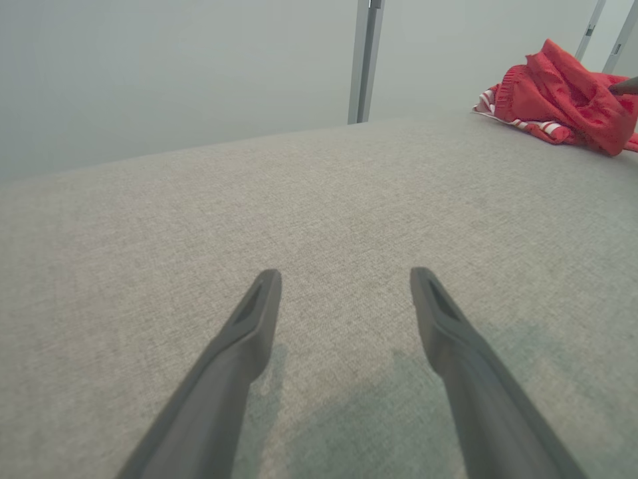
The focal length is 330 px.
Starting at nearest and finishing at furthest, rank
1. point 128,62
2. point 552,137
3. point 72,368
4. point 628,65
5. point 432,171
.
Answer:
point 72,368 → point 432,171 → point 552,137 → point 128,62 → point 628,65

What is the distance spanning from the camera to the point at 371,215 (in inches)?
8.02

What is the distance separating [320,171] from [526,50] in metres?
1.055

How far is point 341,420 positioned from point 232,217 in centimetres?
13.0

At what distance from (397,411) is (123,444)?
8.7cm

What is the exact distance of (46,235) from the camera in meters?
0.181

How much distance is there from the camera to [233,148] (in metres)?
0.296

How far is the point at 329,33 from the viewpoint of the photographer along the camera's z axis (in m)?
0.618

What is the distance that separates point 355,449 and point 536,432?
0.212ft

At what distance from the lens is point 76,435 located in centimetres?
10.1

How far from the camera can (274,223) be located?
19.3cm

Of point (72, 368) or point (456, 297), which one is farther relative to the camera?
point (456, 297)

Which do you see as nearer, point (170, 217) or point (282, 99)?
point (170, 217)

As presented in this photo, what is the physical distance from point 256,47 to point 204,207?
0.472m

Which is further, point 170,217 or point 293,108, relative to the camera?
point 293,108

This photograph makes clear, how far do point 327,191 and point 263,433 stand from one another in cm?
15.8

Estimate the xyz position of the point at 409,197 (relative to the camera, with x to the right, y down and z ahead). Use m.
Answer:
(0.063, -0.030, 0.225)

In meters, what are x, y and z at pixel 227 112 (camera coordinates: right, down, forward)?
(-0.159, -0.223, 0.598)

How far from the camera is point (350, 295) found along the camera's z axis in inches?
5.89

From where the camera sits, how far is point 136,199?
0.216 metres

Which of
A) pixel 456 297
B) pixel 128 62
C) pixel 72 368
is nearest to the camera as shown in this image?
pixel 72 368

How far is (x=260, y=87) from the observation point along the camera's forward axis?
1.987ft

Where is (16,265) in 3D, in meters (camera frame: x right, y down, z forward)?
(-0.141, 0.012, 0.160)
